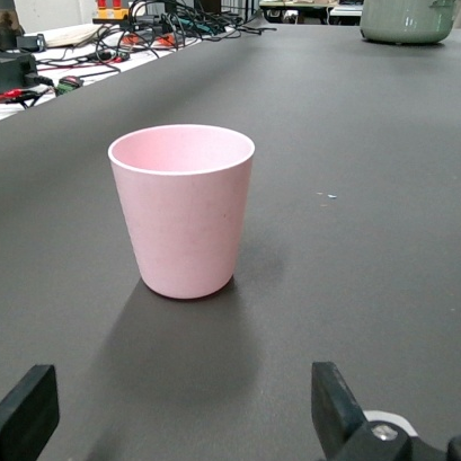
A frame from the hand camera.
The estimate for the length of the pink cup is 101mm.
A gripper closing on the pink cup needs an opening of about 63mm.
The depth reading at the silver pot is 1120mm.
